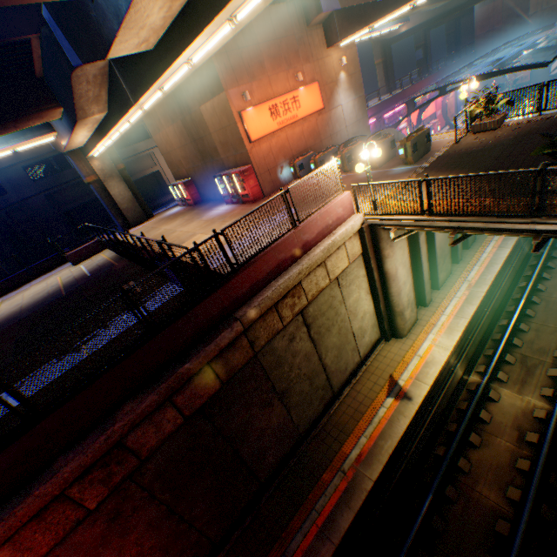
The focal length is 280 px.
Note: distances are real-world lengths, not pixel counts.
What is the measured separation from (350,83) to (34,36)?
1825cm

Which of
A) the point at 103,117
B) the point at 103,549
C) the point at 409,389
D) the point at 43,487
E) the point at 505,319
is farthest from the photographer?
the point at 103,117

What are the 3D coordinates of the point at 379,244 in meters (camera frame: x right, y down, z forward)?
(3.75, -1.28, 10.39)

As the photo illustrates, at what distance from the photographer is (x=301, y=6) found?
650 inches

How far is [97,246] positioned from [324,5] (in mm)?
21375

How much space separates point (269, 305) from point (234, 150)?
489 inches

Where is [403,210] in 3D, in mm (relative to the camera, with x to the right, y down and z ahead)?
(3973, -2173, 8859)

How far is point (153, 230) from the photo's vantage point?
21.2m

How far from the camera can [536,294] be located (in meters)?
13.6

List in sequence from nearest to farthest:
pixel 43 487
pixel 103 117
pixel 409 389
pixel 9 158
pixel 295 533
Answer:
pixel 43 487 → pixel 295 533 → pixel 409 389 → pixel 103 117 → pixel 9 158

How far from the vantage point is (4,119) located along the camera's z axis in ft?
39.5

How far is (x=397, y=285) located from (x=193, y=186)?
1839 centimetres

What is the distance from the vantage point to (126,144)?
33500mm

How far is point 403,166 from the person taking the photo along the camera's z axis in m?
13.0

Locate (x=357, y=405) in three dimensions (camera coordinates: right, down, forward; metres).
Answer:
(3.08, 4.96, 10.91)

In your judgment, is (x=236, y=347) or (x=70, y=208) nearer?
(x=236, y=347)

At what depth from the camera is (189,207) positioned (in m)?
23.8

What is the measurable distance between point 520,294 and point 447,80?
2835 cm

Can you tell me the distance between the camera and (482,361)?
11.9 meters

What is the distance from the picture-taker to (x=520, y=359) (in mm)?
11375

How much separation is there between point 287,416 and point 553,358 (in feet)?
35.2

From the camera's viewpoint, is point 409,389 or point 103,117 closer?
point 409,389
